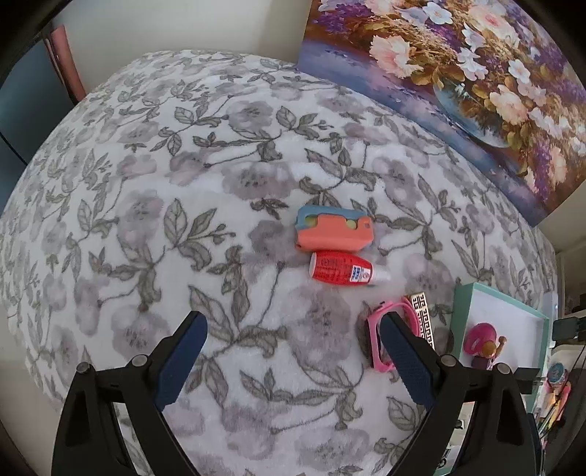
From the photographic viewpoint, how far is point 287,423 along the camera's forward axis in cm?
15.5

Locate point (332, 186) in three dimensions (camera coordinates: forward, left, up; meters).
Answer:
(0.229, -0.043, 0.069)

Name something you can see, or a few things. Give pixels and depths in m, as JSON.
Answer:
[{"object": "patterned bar", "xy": [423, 319], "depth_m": 0.181}, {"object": "orange block", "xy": [335, 233], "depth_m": 0.191}, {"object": "red bottle", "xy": [341, 273], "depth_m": 0.183}, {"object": "pink wristband", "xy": [374, 341], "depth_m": 0.171}]

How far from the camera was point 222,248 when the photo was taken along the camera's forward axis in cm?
19.8

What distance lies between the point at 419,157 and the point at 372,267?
0.20 meters

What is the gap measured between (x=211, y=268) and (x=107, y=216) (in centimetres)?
15.2

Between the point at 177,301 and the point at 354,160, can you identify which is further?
the point at 354,160

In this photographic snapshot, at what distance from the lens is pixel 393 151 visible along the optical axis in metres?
0.26

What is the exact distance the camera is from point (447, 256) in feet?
0.72

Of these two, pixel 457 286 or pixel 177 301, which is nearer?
pixel 177 301

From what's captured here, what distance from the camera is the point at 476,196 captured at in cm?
26.0

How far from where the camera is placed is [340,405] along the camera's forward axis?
0.16 m

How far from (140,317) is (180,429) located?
113mm

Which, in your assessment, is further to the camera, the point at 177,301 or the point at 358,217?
the point at 358,217

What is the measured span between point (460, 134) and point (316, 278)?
352mm

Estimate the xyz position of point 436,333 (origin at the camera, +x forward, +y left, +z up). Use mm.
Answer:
(191, -153, -87)

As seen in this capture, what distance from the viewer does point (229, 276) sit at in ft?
0.62

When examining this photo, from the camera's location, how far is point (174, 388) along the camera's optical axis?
6.7cm
